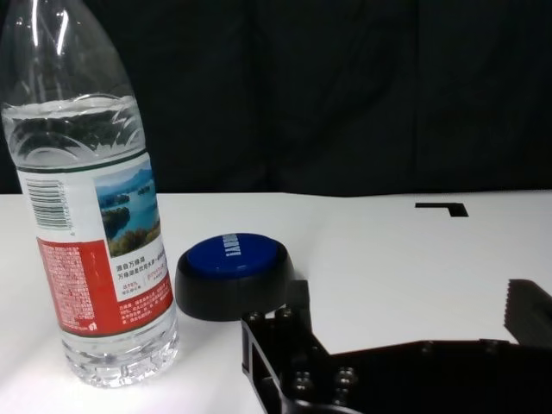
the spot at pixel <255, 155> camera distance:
61.9 centimeters
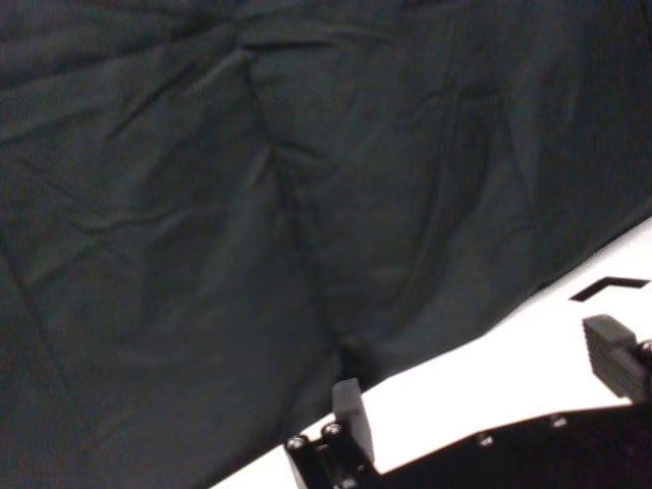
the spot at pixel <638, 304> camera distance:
44.1 centimeters
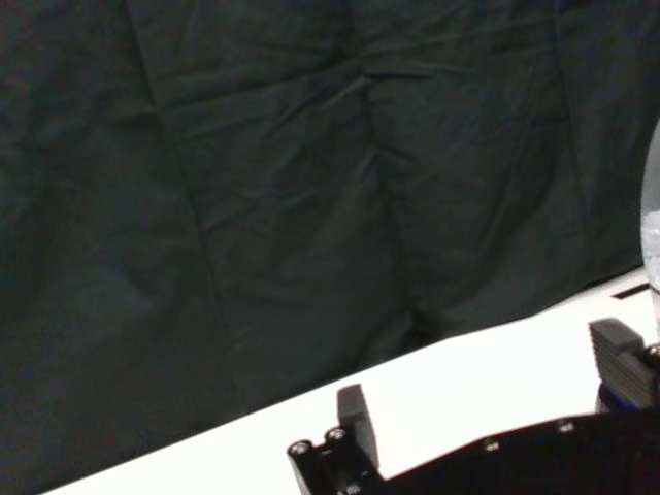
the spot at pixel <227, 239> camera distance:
49.1 centimeters
